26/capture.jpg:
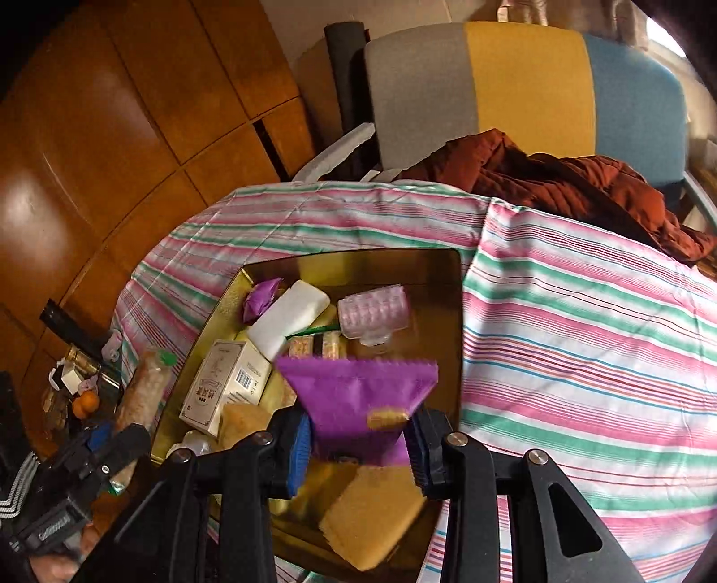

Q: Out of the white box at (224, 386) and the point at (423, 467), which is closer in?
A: the point at (423, 467)
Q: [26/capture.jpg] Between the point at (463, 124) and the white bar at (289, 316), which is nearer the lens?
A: the white bar at (289, 316)
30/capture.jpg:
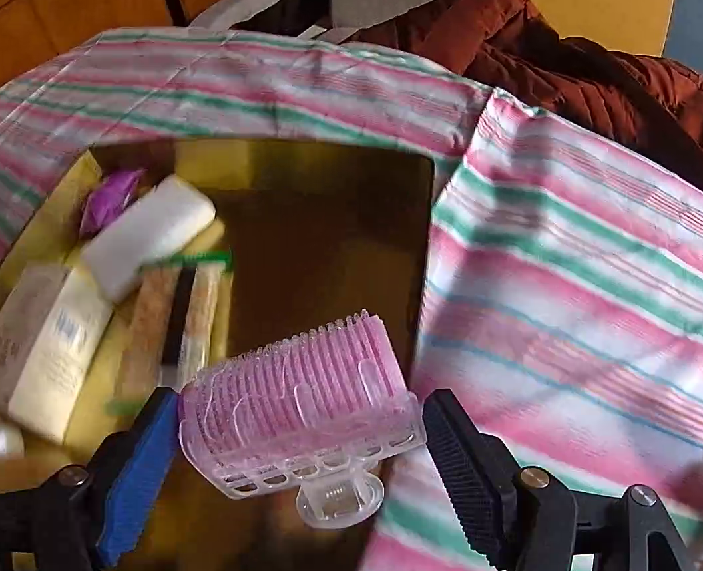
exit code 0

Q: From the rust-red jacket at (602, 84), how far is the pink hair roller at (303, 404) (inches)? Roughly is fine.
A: 19 inches
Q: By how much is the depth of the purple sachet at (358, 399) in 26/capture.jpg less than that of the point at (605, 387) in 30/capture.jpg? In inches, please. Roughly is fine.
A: 4 inches
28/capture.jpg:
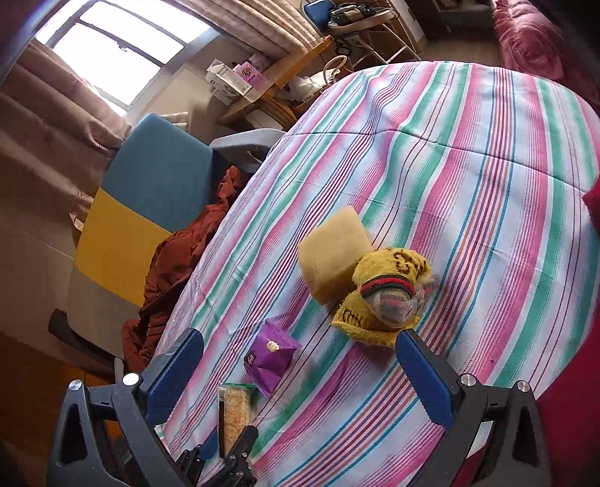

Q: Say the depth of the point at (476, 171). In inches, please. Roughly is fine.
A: 6 inches
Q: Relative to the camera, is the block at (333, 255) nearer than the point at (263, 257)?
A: yes
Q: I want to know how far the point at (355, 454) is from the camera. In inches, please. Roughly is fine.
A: 5 inches
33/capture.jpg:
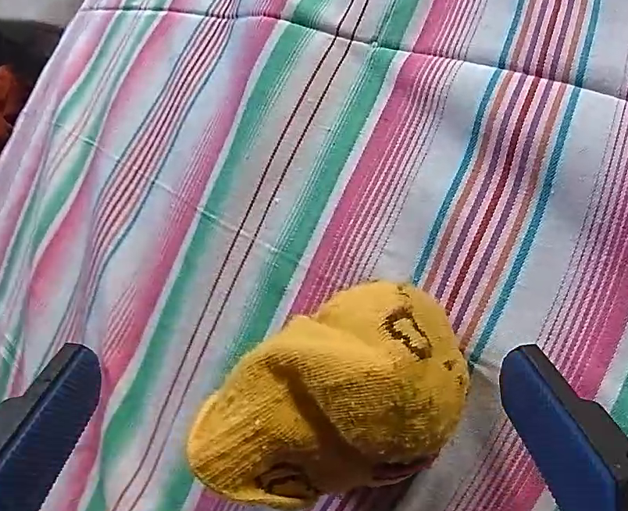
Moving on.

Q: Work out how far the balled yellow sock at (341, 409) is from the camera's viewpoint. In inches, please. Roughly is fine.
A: 4 inches
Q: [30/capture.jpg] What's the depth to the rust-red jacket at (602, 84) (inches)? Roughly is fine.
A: 15 inches
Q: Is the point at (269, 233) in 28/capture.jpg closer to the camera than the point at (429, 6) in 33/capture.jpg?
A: no
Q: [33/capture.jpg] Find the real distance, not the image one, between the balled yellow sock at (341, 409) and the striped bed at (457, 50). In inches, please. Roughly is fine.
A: 5 inches
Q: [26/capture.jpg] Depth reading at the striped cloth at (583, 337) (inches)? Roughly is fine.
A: 8 inches
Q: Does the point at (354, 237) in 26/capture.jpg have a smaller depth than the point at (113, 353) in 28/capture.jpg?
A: yes
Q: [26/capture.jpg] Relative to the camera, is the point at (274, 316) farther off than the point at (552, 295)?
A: yes
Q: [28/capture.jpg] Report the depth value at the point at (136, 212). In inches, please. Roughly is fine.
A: 29 inches
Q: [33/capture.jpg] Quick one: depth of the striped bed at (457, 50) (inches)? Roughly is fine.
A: 7 inches
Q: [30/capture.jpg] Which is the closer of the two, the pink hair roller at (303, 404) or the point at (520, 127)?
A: the pink hair roller at (303, 404)
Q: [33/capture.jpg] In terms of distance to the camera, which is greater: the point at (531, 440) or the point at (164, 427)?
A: the point at (164, 427)
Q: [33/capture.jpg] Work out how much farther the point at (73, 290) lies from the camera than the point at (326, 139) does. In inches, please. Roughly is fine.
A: 3 inches
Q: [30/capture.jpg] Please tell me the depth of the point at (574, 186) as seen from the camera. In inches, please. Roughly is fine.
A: 11 inches
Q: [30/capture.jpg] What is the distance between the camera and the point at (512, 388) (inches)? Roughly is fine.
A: 8 inches
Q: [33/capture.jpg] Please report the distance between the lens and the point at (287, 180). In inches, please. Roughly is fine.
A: 8 inches
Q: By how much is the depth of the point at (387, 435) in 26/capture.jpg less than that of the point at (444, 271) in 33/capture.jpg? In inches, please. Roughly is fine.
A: 2 inches
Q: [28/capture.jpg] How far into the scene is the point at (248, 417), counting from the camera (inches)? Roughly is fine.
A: 8 inches
